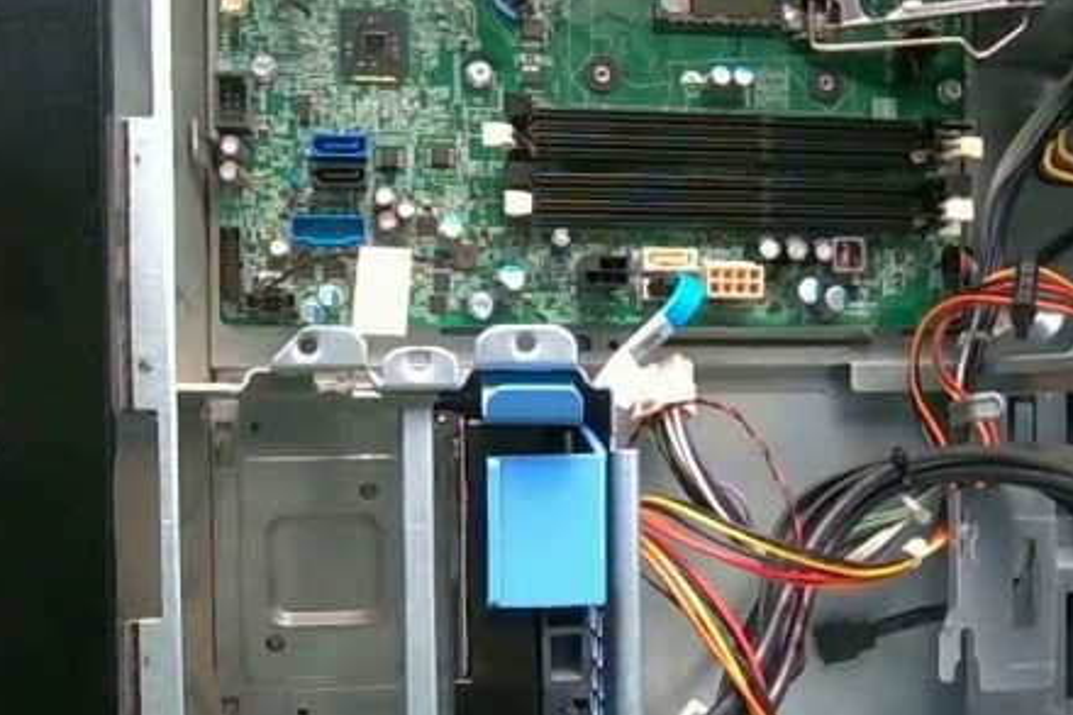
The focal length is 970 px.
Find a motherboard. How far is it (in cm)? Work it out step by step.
Position in the image: (523, 86)
Endpoints: (215, 76), (964, 76)
Span in pixels = 964 − 215 = 749 px
Real span ≈ 23.9 cm
Depth = focal length × real span / span in pixels = 970 × 23.9 / 749 = 31.0 cm
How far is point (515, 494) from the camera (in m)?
0.16
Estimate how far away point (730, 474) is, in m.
0.32
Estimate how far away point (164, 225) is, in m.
0.14
